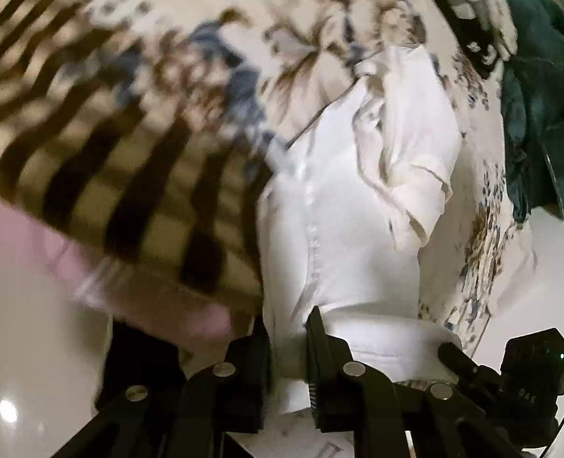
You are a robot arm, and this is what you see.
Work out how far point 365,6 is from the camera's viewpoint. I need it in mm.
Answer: around 229 millimetres
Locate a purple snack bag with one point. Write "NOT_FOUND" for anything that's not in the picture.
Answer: NOT_FOUND
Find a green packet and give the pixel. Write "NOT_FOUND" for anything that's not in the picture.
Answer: NOT_FOUND
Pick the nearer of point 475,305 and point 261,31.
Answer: point 261,31
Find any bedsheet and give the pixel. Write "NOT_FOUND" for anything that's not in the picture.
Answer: 172,7
